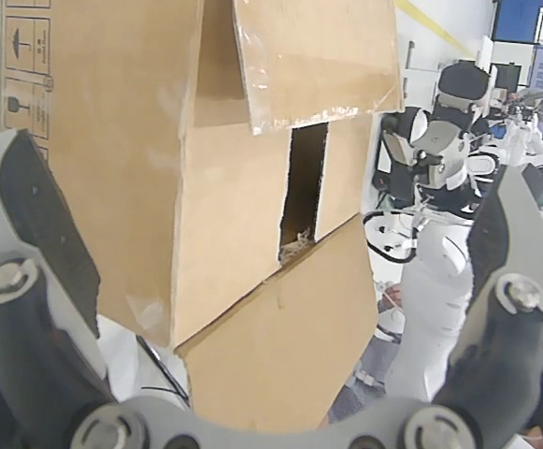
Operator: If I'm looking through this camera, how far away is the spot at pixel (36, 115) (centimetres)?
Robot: I'd estimate 26.6 cm.
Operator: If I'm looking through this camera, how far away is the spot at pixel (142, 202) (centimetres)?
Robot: I'd estimate 23.4 cm.
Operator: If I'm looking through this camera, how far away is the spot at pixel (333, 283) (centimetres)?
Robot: I'd estimate 41.3 cm.
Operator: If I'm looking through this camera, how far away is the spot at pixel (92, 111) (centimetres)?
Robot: I'd estimate 23.9 cm.
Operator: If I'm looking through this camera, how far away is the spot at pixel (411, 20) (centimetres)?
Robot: I'd estimate 323.1 cm.
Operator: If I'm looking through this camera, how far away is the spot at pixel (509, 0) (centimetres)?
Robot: I'd estimate 627.3 cm.
